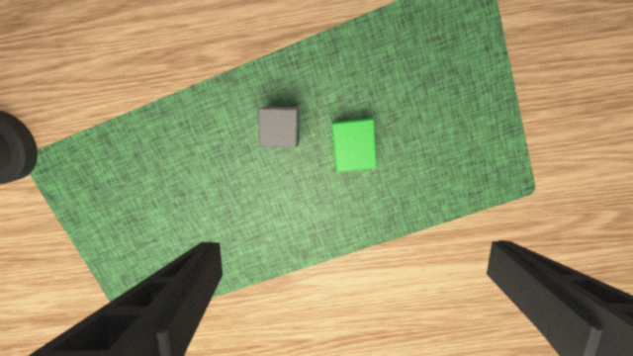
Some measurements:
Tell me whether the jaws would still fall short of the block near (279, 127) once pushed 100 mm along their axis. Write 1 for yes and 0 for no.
1
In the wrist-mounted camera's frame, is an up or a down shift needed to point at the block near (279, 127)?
up
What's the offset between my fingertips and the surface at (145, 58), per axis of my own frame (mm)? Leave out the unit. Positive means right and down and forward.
-205, -89, 288
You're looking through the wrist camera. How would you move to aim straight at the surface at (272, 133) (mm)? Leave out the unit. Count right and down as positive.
-58, -9
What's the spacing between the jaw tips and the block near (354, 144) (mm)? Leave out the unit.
255
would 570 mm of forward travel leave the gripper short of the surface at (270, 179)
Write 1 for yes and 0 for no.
0
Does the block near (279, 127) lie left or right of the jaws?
left
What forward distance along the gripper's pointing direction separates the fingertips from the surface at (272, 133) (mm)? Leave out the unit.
240
